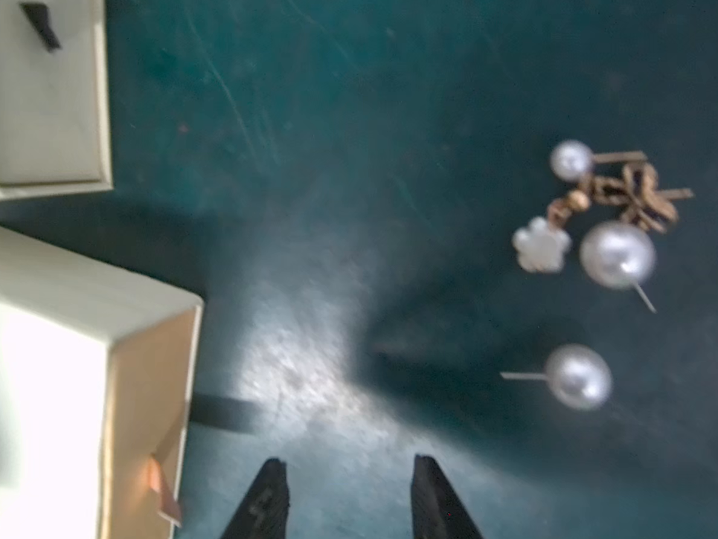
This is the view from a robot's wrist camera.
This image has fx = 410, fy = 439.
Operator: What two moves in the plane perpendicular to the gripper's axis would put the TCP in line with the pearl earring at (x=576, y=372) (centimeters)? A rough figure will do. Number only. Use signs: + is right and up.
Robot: (6, 2)
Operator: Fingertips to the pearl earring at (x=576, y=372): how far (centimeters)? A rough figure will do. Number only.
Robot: 6
